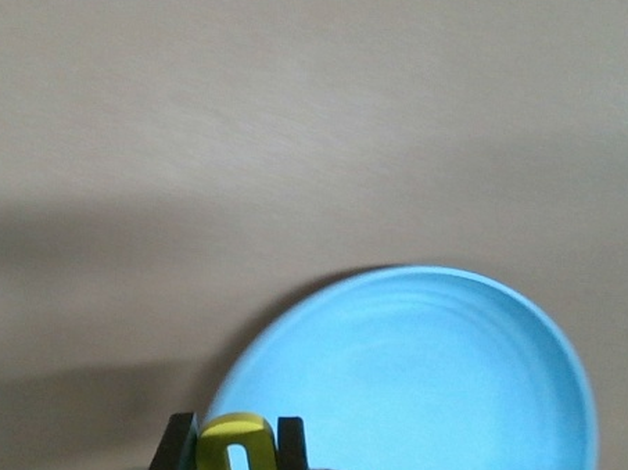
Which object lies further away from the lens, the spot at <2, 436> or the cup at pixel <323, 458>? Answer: Cup not visible
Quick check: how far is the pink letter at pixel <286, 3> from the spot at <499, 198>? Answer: Can't see any pink letter
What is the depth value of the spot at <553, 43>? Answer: Approx. 27.6 cm
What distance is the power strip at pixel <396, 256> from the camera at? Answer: No power strip in view
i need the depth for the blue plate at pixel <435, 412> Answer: Approx. 27.1 cm
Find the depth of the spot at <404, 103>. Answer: Approx. 25.8 cm
